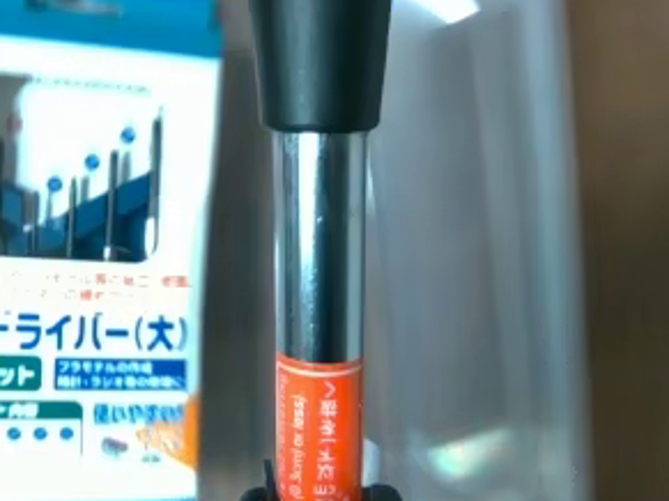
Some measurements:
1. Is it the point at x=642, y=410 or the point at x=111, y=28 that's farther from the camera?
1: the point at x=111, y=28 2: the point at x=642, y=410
2
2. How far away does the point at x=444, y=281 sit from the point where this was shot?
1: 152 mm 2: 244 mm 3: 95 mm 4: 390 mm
2
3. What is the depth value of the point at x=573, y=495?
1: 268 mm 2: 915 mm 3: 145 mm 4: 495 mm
1
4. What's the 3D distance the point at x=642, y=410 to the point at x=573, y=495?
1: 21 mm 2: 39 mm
2
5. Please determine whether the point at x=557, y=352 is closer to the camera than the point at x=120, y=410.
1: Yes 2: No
2
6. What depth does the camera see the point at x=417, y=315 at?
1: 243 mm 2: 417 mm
1
